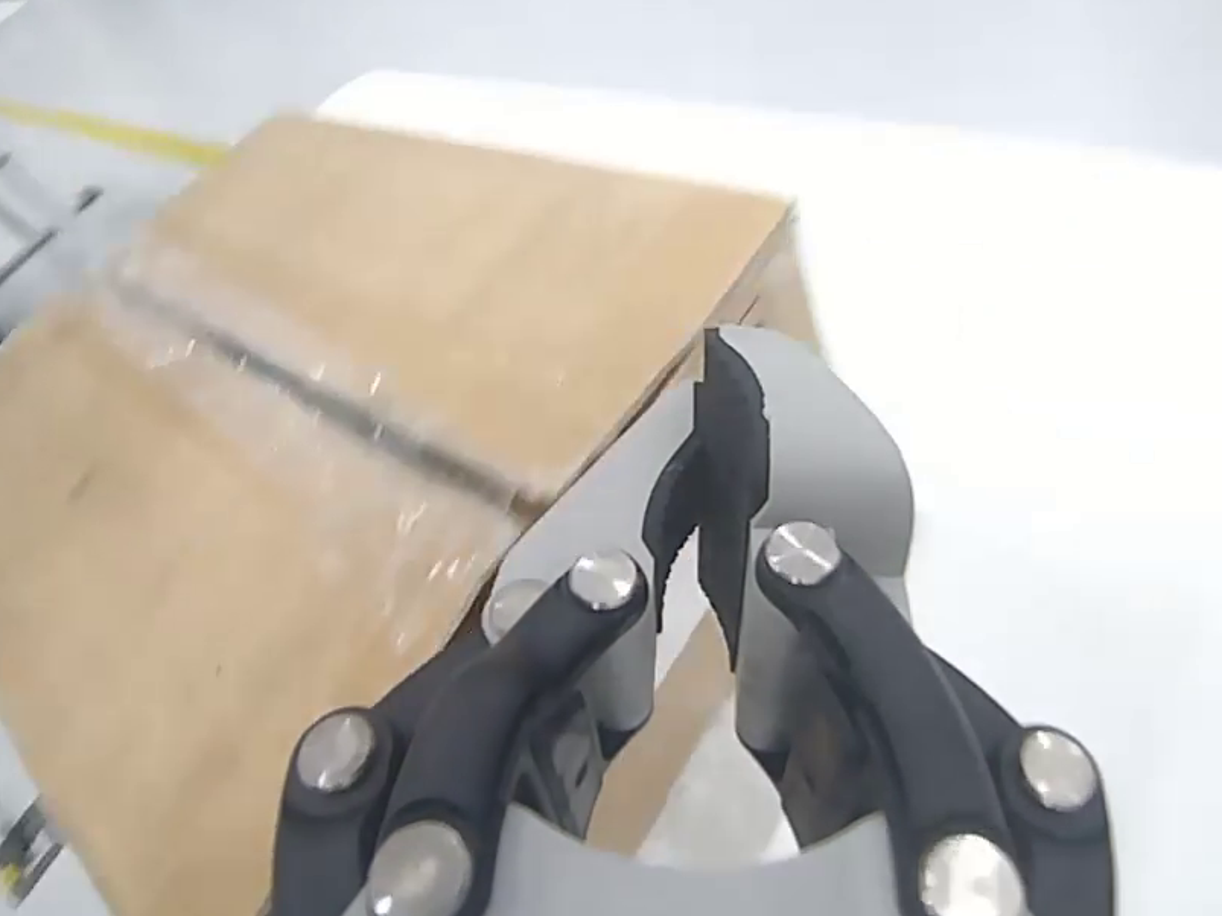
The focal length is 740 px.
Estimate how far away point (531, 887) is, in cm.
5.7
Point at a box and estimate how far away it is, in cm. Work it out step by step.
Pixel: (242, 478)
Edge pixels: (26, 763), (566, 163)
Apparent size = √((566 − 26)² + (763 − 163)²) = 807 px
Real size ≈ 23.4 cm
Depth = focal length × real size / apparent size = 740 × 23.4 / 807 = 21.5 cm
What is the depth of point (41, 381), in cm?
27.7
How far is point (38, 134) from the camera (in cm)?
280.8
